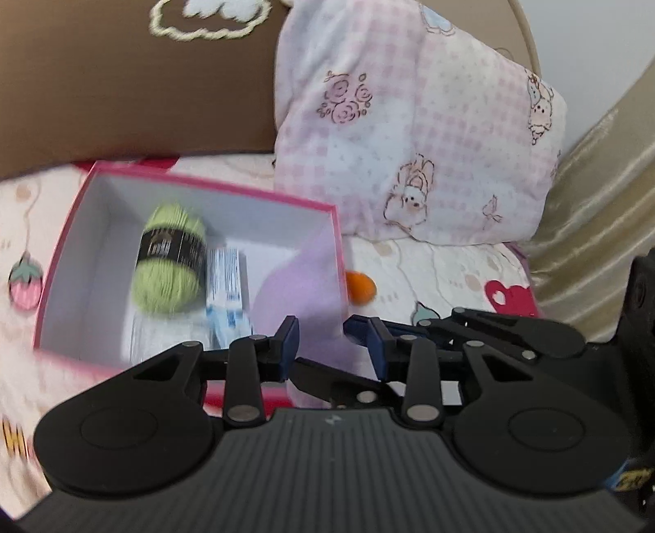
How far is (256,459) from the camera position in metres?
0.047

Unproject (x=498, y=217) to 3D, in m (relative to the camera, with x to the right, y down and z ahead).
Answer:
(0.343, -0.076, 0.554)

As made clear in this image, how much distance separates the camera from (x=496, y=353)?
0.278 ft

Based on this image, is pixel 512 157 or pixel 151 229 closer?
pixel 151 229

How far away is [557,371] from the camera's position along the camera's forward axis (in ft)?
0.364

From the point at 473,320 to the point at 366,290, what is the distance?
0.841 ft

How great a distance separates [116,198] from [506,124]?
2.011ft

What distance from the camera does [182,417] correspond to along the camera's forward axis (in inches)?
2.17

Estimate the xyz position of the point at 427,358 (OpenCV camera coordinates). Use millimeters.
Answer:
(30, 32, 87)

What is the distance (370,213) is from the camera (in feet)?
1.440

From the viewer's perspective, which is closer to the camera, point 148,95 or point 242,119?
point 148,95

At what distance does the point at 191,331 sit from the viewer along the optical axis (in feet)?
0.996

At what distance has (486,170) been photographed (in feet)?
1.627

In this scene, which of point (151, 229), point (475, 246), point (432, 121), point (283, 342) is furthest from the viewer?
point (475, 246)

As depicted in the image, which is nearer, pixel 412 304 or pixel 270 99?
pixel 270 99

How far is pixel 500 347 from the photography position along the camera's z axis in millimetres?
134

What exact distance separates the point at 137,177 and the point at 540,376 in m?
0.352

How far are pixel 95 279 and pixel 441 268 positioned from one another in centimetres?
54.0

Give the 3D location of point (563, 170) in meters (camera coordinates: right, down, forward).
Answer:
(0.789, -0.283, 0.783)

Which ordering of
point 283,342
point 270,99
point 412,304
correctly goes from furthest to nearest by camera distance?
point 412,304 > point 270,99 > point 283,342

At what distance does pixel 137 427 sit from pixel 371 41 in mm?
411

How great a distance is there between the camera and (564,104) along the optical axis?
0.469 meters

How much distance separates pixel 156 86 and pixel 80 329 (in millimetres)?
305
